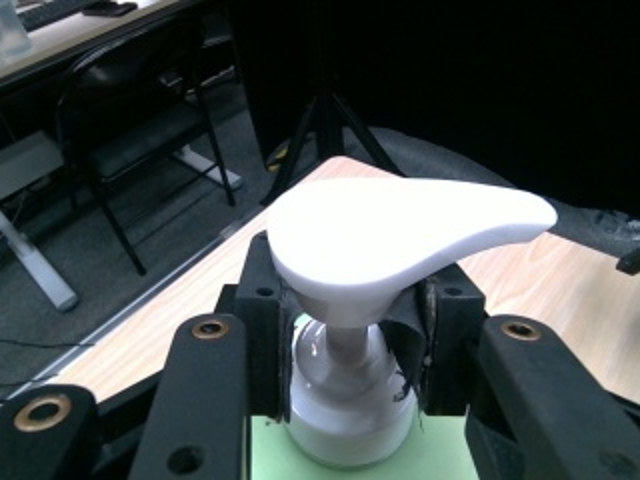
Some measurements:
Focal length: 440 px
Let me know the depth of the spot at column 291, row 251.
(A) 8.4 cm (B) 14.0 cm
A
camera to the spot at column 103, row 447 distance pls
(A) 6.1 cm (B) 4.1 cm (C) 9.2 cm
A
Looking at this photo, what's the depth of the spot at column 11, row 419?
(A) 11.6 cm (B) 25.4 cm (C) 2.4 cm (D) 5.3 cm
D
